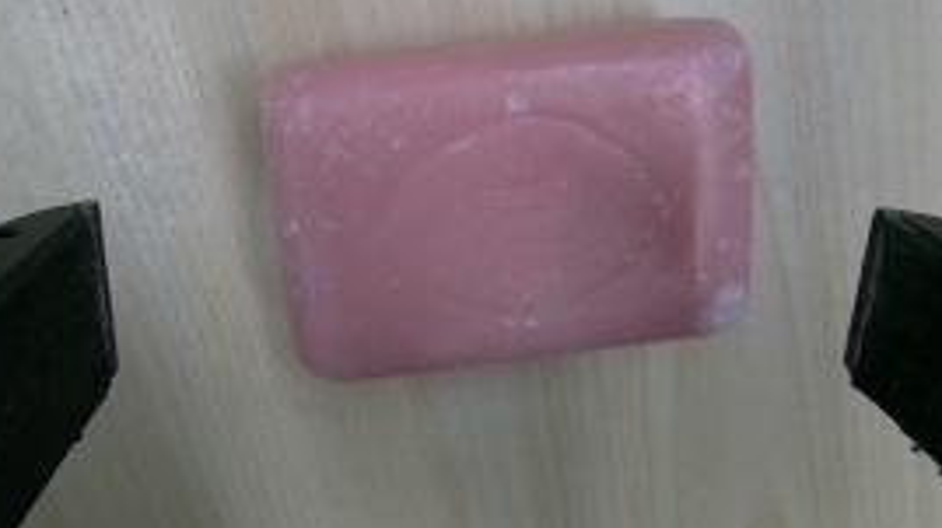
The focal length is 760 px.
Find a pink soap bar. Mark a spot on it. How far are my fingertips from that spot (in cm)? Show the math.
Where the fingertips would meet: at (472, 225), depth ≈ 11.2 cm
Pink soap bar: at (513, 176), depth ≈ 11.5 cm
Ahead = object depth - fingertip depth = 11.5 - 11.2 = 0.3 cm
Right of the fingertips ≈ 0.6 cm
Down from the fingertips ≈ -0.7 cm
Distance = √(ahead² + right² + down²) = √(0.3² + 0.6² + (-0.7)²) = 1.0 cm
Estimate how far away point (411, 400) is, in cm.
15.5
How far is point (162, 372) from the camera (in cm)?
15.1
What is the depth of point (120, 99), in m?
0.137
